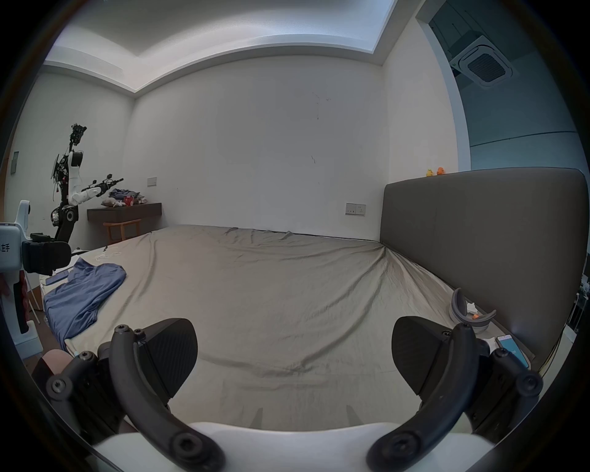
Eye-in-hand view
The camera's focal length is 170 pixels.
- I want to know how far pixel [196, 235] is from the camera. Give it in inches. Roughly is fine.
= 46
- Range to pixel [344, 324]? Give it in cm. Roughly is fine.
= 40
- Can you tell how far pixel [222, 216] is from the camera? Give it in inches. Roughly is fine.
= 60
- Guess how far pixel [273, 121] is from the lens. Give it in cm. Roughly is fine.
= 131
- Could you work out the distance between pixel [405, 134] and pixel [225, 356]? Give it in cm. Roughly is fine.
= 155
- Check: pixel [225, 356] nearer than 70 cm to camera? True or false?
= True.
